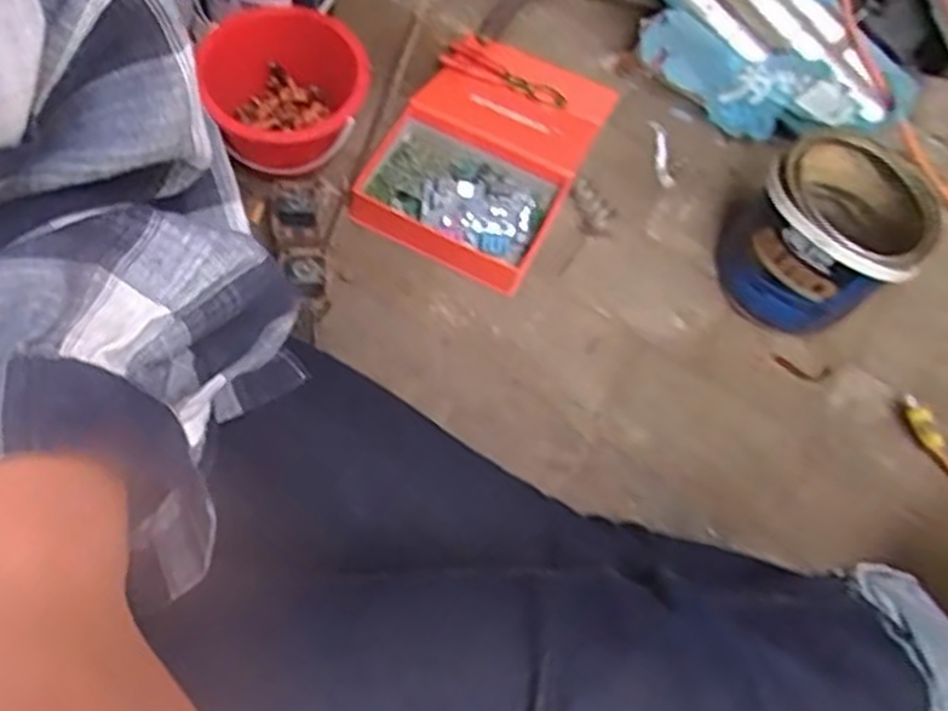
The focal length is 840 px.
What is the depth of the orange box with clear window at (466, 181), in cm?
98.9
